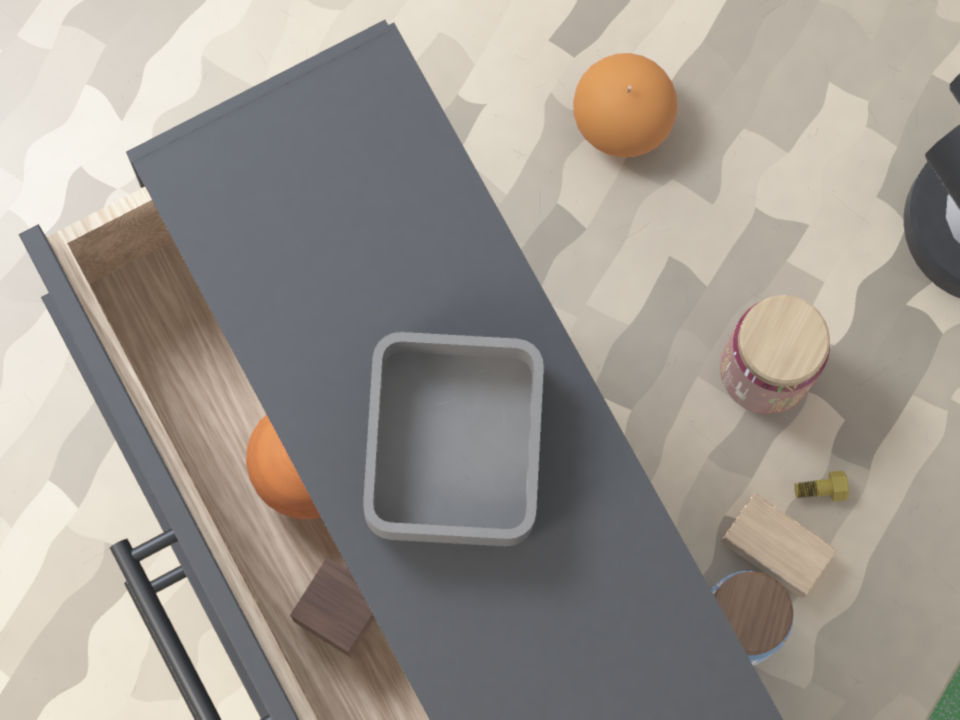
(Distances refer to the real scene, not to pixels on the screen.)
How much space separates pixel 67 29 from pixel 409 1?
252mm

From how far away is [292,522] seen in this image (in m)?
1.491

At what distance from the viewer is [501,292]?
1385mm

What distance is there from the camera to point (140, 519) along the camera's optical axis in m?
1.901

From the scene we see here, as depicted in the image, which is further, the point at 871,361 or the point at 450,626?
the point at 871,361

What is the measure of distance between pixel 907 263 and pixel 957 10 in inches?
7.76

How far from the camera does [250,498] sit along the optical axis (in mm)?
1493

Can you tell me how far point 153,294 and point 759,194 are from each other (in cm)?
59.3

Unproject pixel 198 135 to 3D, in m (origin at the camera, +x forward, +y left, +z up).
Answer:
(1.399, 0.147, 0.117)

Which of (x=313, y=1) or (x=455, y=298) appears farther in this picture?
(x=313, y=1)

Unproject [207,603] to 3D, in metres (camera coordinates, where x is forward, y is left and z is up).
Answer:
(1.493, 0.152, -0.136)

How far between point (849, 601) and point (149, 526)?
0.499 m

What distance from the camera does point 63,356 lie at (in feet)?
6.309

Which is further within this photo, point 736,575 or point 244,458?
point 736,575

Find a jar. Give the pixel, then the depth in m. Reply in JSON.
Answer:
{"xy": [775, 354], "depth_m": 1.818}

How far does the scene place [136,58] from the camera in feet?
6.454

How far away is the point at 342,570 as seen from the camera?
57.04 inches

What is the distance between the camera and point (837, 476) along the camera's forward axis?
189.7 cm
